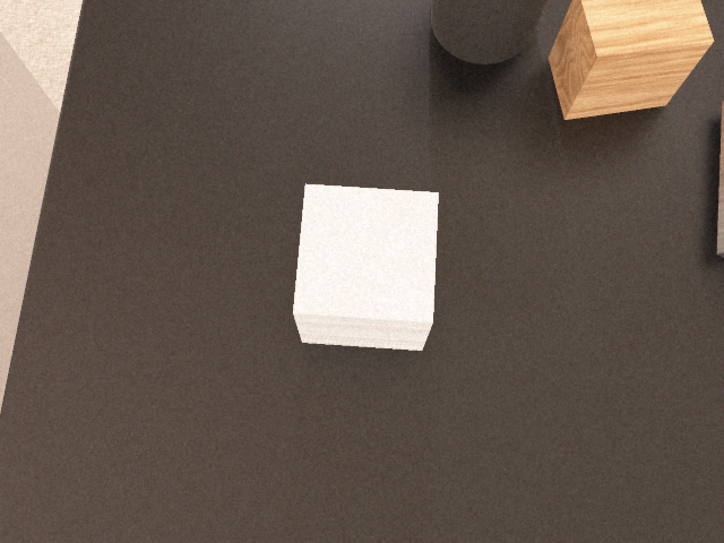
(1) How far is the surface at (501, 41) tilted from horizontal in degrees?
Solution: 87°.
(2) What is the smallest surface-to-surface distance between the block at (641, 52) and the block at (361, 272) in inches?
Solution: 3 inches.
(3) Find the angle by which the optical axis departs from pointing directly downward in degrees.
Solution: 17°.
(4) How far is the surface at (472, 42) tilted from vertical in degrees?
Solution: 3°.
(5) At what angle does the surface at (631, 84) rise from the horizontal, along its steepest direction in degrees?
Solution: 90°.
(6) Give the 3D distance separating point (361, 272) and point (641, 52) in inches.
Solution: 6 inches.
